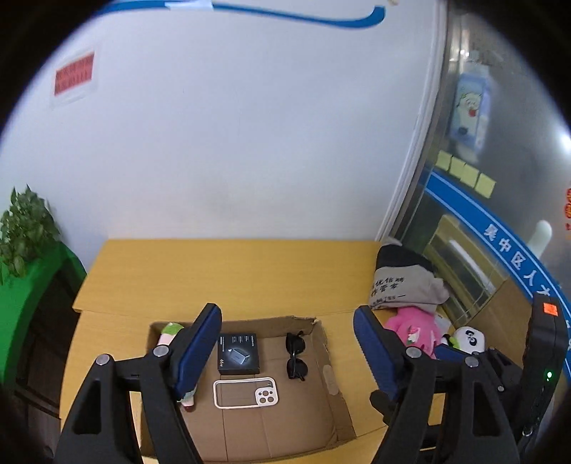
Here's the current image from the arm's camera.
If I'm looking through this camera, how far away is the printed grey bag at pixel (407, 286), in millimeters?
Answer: The depth of the printed grey bag at pixel (407, 286) is 630 mm.
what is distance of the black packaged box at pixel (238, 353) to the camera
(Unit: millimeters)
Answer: The distance between the lens and the black packaged box at pixel (238, 353) is 462 mm.
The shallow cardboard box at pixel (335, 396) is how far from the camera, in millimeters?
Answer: The distance between the lens and the shallow cardboard box at pixel (335, 396) is 403 mm.
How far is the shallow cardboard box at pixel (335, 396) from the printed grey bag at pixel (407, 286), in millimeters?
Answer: From the shallow cardboard box at pixel (335, 396) to the printed grey bag at pixel (407, 286) it is 420 mm.
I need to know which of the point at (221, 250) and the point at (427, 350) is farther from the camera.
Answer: Depth comparison of the point at (221, 250) and the point at (427, 350): the farther is the point at (221, 250).
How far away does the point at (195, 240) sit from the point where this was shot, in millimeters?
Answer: The image puts the point at (195, 240) at a depth of 835 mm.
